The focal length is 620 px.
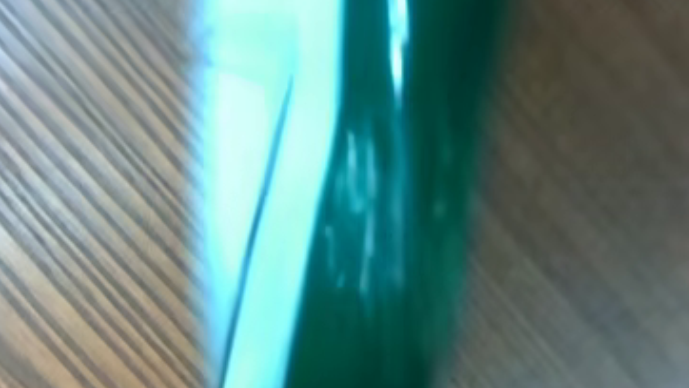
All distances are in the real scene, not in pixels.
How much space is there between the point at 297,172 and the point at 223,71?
0.133 feet

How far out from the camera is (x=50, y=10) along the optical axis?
21.0cm

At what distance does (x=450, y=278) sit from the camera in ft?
0.659

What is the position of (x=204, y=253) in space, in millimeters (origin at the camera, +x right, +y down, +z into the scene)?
(-50, 21, 216)

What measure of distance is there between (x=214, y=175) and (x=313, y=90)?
0.148ft

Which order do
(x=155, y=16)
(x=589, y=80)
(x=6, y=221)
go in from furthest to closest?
(x=6, y=221) > (x=155, y=16) > (x=589, y=80)

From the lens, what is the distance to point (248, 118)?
20.4 centimetres

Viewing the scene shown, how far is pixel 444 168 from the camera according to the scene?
0.640 ft

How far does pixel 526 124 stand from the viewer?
0.188m

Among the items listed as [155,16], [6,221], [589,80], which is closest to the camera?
[589,80]

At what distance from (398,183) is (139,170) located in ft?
0.297

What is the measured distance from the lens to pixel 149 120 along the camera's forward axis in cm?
21.1

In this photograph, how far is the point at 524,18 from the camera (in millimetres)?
183

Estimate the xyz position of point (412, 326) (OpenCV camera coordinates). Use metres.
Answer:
(0.023, 0.045, 0.206)

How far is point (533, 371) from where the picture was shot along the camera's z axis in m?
0.201

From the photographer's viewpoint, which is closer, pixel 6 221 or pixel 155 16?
pixel 155 16

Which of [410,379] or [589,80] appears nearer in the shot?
[589,80]

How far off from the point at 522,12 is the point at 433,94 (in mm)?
34

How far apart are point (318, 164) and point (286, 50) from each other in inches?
1.47

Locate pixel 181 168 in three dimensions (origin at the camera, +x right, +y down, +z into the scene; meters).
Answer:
(-0.056, -0.009, 0.212)

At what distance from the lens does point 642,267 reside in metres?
0.189

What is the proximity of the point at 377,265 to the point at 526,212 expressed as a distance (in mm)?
50

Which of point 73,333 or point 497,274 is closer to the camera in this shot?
point 497,274
